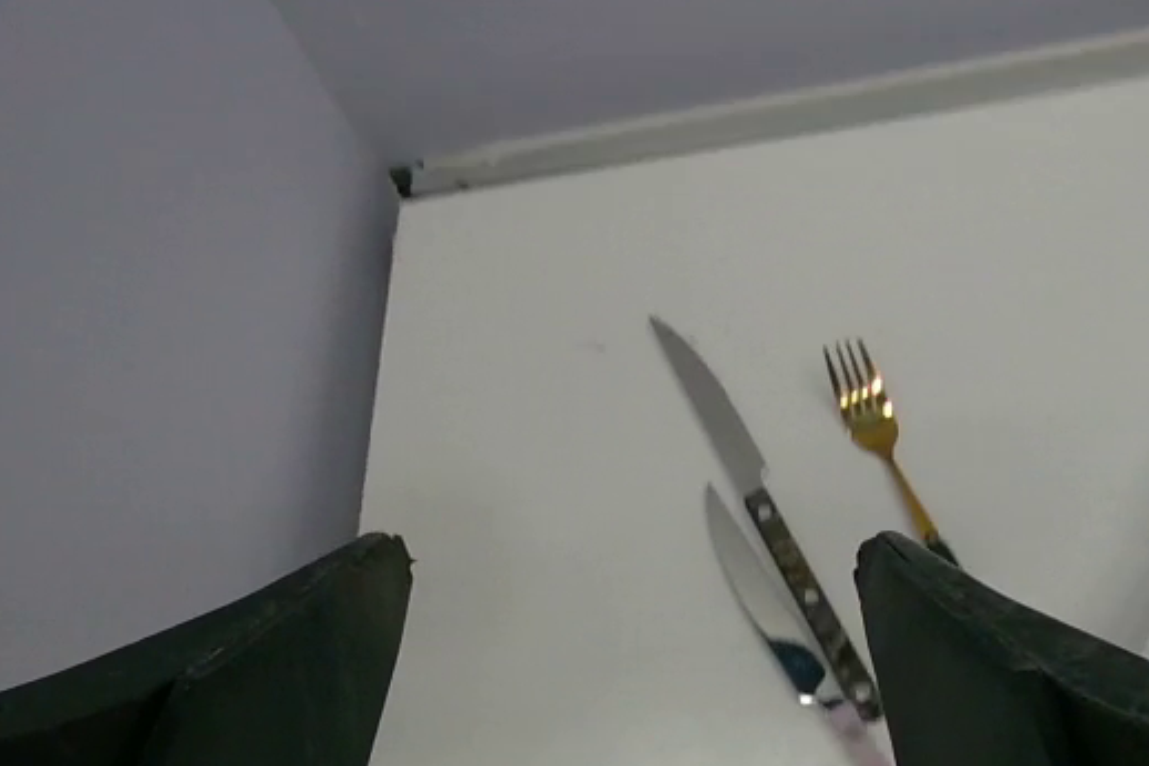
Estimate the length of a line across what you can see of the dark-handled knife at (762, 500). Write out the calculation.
Real size ≈ 22.0 cm
Edge pixels: (674, 331), (877, 718)
Size in pixels = √((877 - 674)² + (718 - 331)²) = 437 px
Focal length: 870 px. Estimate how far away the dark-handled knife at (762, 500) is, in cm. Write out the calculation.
Distance from the camera = focal length × real size / size in pixels = 870 × 22.0 / 437 = 43.8 cm
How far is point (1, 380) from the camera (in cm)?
28.2
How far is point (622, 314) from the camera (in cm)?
48.0
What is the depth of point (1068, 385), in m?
0.41
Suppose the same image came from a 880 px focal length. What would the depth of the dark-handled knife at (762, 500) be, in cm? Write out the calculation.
Distance from the camera = focal length × real size / size in pixels = 880 × 22.0 / 437 = 44.3 cm
